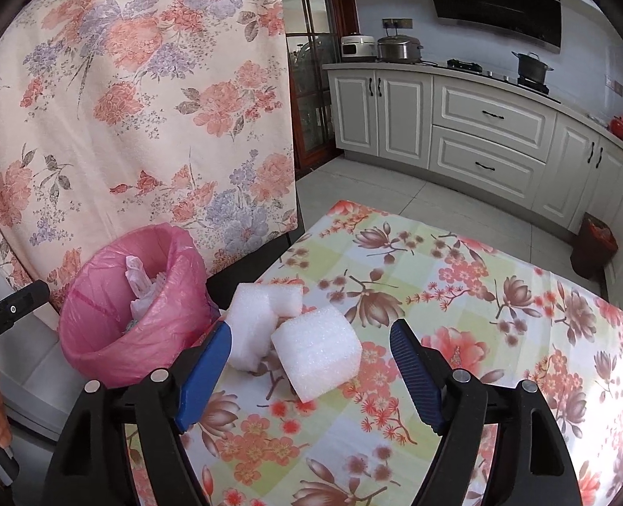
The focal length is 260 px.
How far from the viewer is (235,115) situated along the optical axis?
44.9cm

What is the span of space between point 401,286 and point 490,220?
1380 millimetres

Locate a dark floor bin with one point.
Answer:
(594, 251)

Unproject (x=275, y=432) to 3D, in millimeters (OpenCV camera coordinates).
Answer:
(-34, 166, 192)

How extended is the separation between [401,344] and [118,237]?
484mm

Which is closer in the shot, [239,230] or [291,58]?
[239,230]

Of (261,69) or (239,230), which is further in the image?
(239,230)

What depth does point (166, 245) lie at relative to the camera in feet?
1.15

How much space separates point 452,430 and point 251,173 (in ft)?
1.89

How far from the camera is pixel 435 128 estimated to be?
128.0cm

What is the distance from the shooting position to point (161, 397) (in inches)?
2.26

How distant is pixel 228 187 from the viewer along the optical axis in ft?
1.69

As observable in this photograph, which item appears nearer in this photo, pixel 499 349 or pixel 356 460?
pixel 356 460

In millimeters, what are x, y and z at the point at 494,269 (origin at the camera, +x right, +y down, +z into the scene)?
(247, 21, 280)

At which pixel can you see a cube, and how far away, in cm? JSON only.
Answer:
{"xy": [318, 351], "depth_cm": 18.1}

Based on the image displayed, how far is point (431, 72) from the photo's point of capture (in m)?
1.05

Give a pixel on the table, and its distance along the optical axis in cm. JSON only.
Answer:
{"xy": [433, 297], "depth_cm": 27.2}

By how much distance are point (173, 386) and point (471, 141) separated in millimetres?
1624

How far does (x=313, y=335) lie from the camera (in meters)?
0.19

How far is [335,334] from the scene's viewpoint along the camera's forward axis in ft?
0.63
